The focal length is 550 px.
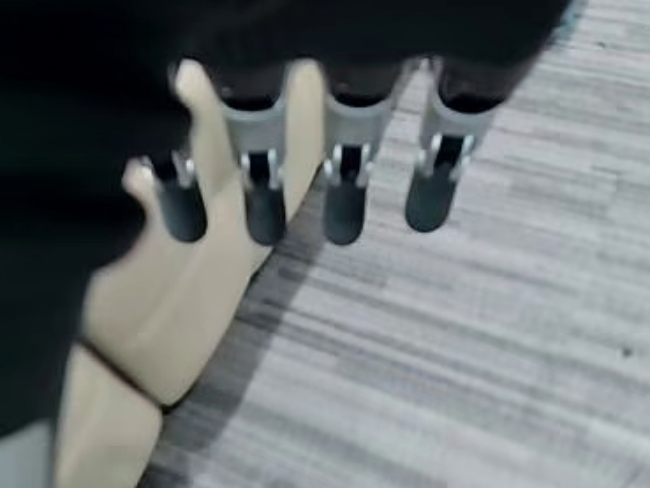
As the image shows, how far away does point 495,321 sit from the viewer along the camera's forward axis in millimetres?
661

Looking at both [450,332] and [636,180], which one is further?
[636,180]

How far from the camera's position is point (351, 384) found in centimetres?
63.4

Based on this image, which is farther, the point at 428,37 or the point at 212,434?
the point at 212,434

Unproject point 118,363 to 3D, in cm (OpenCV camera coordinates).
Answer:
(-18.6, 10.7, 48.5)

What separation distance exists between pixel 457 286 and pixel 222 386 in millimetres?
316

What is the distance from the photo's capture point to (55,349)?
62 millimetres

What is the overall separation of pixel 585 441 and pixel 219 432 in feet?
1.31

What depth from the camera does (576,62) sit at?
0.90m

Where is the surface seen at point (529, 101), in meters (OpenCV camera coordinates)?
(0.297, -0.203, 0.866)

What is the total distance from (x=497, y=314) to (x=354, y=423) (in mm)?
218

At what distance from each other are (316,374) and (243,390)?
0.09 metres

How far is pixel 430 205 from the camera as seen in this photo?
0.17 meters

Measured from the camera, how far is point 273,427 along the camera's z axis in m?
0.61

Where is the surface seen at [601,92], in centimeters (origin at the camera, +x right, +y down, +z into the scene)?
(39.5, -21.1, 85.6)

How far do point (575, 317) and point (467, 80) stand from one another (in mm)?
613

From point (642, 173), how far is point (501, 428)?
404 mm

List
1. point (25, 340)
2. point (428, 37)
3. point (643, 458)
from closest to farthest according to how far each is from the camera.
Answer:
point (25, 340), point (428, 37), point (643, 458)

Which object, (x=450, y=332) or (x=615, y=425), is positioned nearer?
(x=615, y=425)

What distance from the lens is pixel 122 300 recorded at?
456mm

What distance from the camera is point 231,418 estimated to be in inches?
24.64

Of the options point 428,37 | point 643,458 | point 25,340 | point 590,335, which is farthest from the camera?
point 590,335

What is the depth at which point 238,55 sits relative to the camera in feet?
0.28
